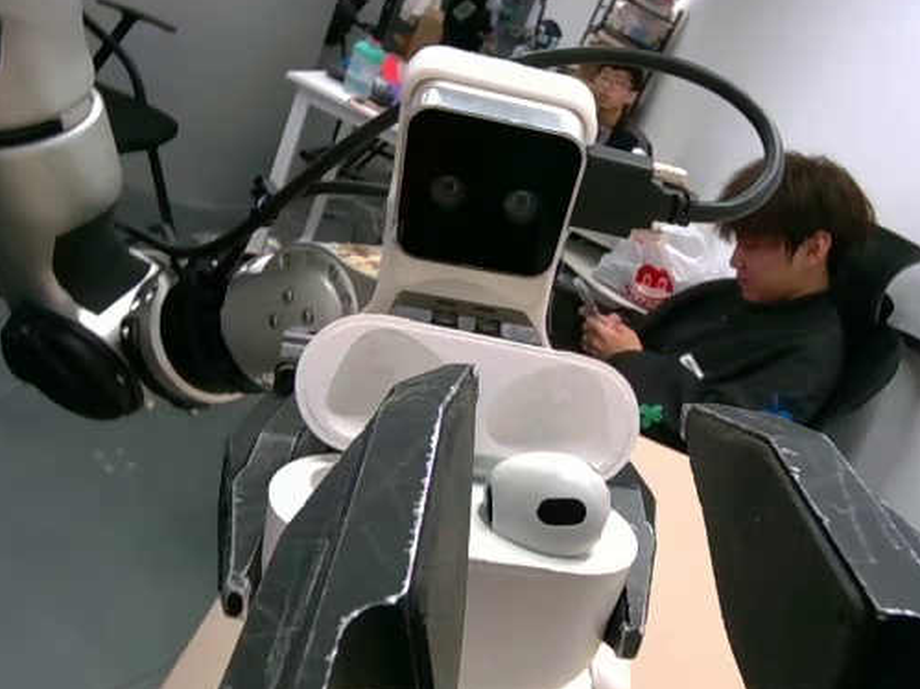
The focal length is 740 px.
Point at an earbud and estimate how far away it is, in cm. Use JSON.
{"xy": [548, 502], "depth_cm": 11.3}
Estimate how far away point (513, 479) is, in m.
0.118
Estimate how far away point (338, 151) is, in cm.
23.7
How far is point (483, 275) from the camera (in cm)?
17.3
